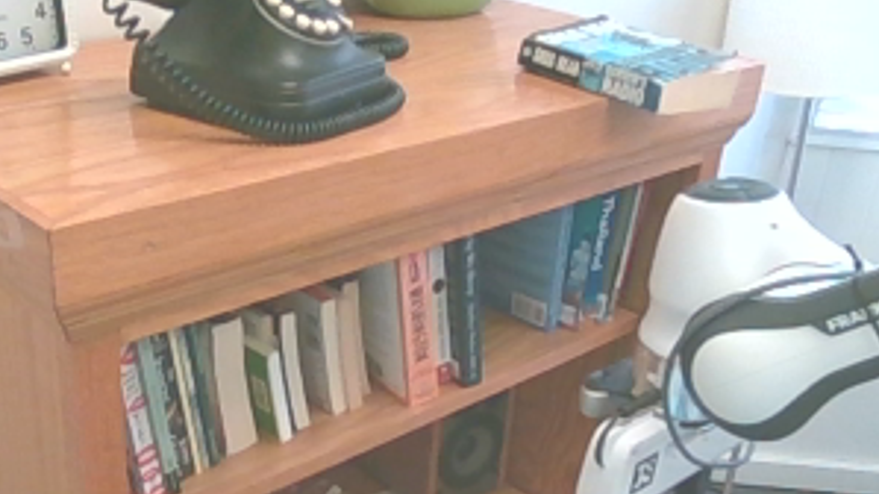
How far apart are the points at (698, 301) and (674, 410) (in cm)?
9.3
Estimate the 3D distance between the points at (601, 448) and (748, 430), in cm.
13.6
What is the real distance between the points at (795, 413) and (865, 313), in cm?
8.0
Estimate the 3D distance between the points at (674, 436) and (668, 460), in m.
0.020
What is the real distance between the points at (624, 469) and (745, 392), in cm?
15.4
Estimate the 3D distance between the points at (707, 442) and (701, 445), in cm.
0.9
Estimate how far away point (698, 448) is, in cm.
96.0
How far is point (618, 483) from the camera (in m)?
0.893
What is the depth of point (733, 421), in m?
0.772
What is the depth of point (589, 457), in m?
0.906
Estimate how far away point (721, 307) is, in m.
0.770
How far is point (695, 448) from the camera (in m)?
0.956
